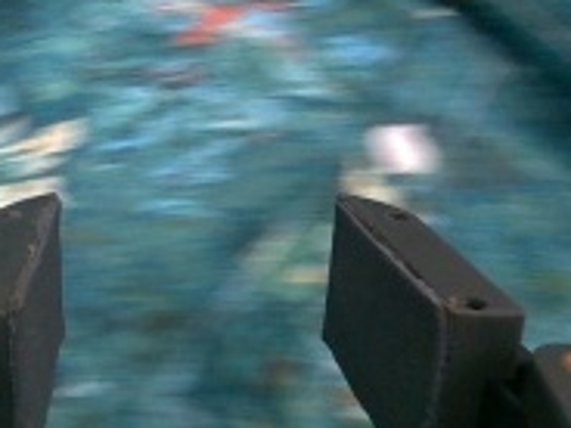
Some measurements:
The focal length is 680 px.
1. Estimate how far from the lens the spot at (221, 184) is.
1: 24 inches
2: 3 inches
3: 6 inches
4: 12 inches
3: 6 inches
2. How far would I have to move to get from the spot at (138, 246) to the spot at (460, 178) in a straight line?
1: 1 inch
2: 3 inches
2: 3 inches
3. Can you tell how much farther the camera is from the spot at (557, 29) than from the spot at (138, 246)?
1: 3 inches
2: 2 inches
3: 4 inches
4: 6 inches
2: 2 inches
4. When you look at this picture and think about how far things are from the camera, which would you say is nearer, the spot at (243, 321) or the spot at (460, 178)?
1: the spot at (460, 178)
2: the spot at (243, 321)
2: the spot at (243, 321)
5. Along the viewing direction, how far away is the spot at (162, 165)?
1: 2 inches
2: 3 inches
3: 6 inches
3: 6 inches
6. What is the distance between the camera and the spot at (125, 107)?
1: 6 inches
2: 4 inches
1: 6 inches
